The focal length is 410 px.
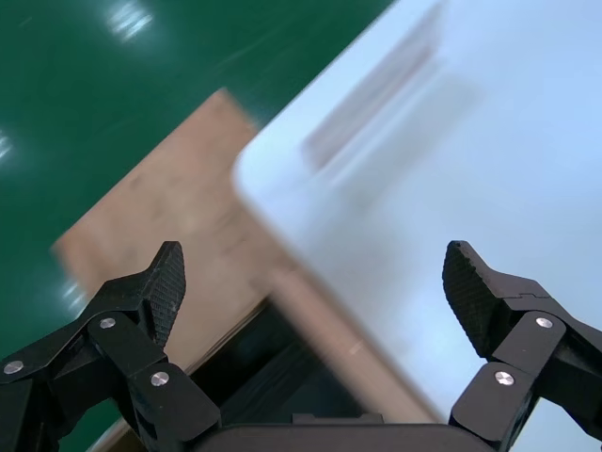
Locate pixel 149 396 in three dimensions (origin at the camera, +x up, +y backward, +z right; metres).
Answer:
(-0.034, -0.080, -0.030)

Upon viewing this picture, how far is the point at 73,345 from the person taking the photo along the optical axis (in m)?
0.100

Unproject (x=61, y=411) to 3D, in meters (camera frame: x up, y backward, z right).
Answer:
(-0.045, -0.095, -0.058)

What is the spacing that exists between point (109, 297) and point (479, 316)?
0.114 meters

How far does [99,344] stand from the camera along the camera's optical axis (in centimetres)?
9.5

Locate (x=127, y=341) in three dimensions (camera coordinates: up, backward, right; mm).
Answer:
(-28, -96, -42)

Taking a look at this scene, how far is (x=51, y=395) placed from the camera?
9.2 centimetres

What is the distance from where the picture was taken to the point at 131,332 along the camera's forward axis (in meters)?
0.099

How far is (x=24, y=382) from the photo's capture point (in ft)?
0.274

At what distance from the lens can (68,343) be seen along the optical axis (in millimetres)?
98

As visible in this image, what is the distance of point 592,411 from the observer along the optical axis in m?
0.100

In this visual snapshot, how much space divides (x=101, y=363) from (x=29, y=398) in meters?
0.019

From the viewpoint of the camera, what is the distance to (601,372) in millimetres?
98

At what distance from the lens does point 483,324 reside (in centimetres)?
12.8

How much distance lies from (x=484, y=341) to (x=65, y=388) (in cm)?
11.8
